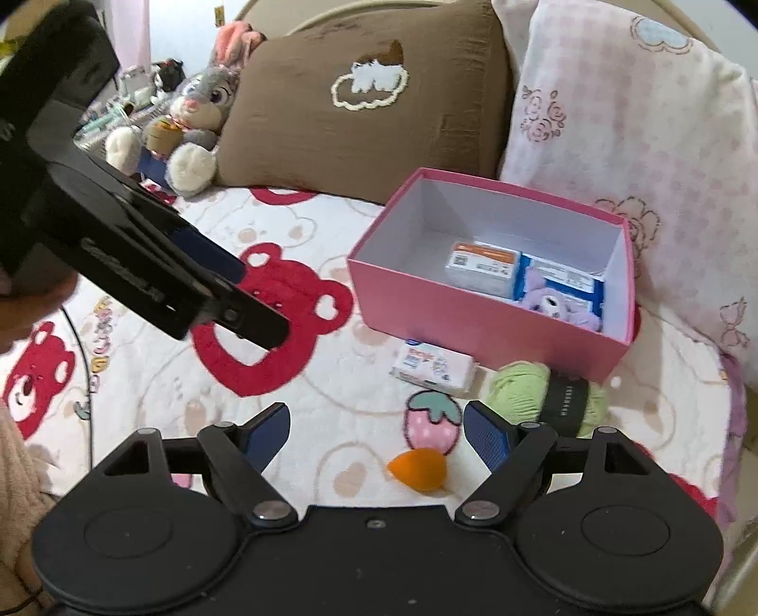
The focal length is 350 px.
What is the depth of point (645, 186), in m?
0.303
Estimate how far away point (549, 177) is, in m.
0.381
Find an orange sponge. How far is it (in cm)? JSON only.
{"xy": [419, 469], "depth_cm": 28.7}
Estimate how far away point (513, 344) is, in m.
0.314
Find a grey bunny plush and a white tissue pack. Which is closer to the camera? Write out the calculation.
Grey bunny plush: at (199, 123), depth ~ 65.9 cm
White tissue pack: at (431, 363), depth ~ 36.0 cm
Depths: 36.0 < 65.9
Closer to the camera: white tissue pack
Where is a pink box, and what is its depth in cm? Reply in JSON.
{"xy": [474, 327], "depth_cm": 32.5}
